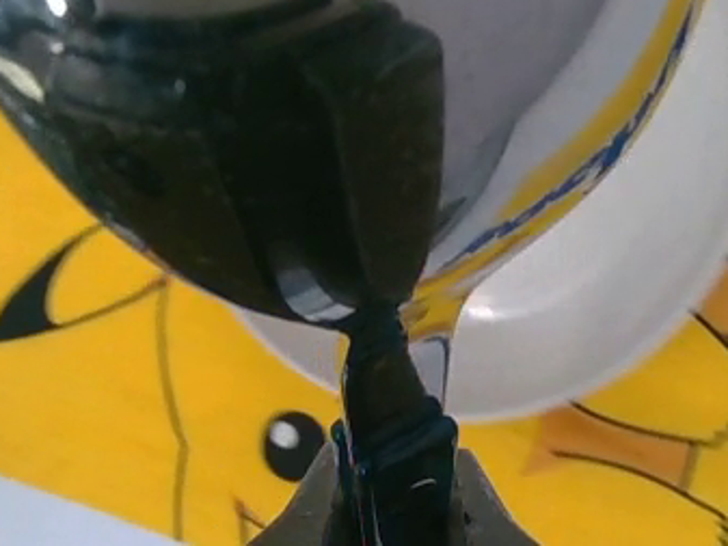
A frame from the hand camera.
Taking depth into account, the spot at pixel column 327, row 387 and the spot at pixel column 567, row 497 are 96 millimeters apart.
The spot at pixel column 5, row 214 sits 366 millimeters from the camera.
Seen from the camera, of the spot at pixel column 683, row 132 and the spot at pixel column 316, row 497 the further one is the spot at pixel column 683, row 132.
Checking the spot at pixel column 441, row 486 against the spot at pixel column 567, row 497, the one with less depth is the spot at pixel column 441, row 486.
